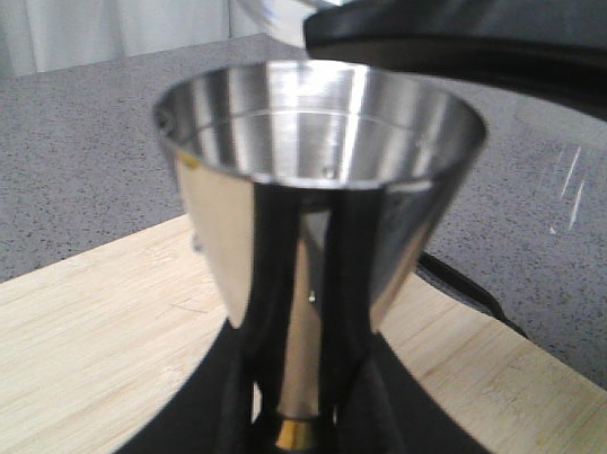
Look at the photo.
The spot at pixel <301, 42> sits 4.9 inches from the camera.
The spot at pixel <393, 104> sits 3.9 inches from the camera.
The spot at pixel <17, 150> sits 17.4 inches from the camera.
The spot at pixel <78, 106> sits 20.3 inches from the camera.
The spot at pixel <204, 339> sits 10.9 inches from the camera.
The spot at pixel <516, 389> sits 10.6 inches from the camera.
